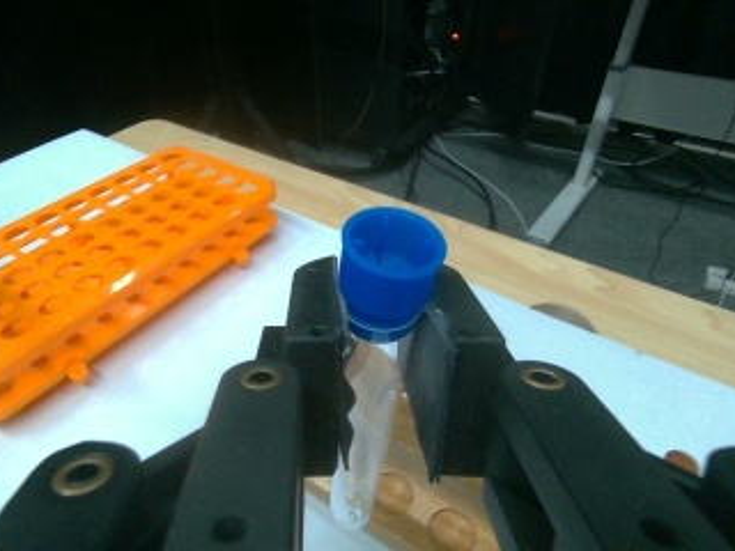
Whats the length of the blue cap seen at (393, 253)
Answer in m. Reply in plain English.
around 0.023 meters
will need to grip the blue cap seen at (393, 253), how wide is it
Answer in m. Reply in plain English.
0.015 meters
Compute the norm of the vector from the orange rack seen at (79, 269) to the blue cap seen at (393, 253). Answer in m. Reply in plain English.
Straight line: 0.280 meters.
